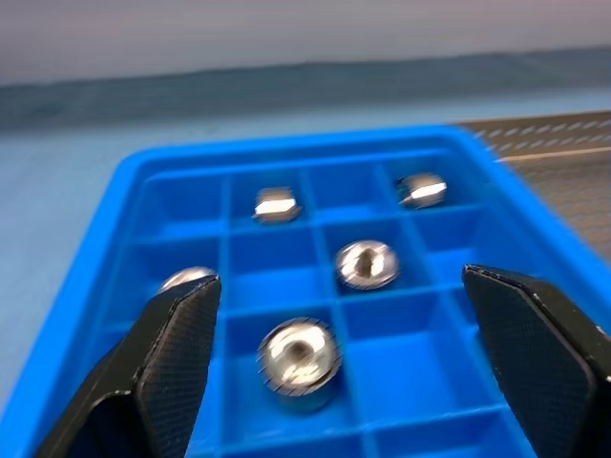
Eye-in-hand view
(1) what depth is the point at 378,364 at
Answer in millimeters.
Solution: Its depth is about 189 mm.
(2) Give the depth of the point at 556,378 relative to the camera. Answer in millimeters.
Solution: The camera is 67 mm from the point at 556,378.
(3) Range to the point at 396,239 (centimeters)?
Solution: Roughly 22.8 cm from the viewpoint.
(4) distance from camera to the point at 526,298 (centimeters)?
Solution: Depth: 7.7 cm.
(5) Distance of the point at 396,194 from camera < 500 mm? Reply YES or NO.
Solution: YES
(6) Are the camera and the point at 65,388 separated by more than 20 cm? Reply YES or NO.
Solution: NO
